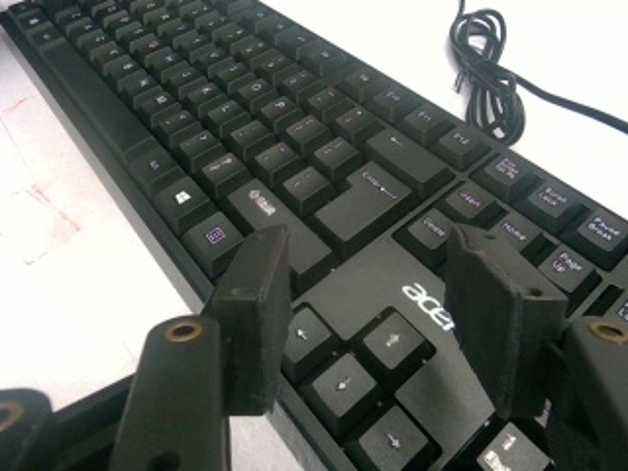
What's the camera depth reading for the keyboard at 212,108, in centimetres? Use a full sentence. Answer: From the look of it, the keyboard at 212,108 is 19.3cm from the camera.
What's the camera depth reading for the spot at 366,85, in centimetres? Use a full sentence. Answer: From the look of it, the spot at 366,85 is 19.2cm from the camera.
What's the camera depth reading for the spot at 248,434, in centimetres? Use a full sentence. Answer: From the look of it, the spot at 248,434 is 12.8cm from the camera.
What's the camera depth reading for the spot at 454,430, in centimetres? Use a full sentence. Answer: From the look of it, the spot at 454,430 is 11.0cm from the camera.
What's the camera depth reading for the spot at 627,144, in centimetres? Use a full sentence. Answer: From the look of it, the spot at 627,144 is 19.4cm from the camera.
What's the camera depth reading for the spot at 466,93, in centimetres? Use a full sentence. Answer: From the look of it, the spot at 466,93 is 22.2cm from the camera.
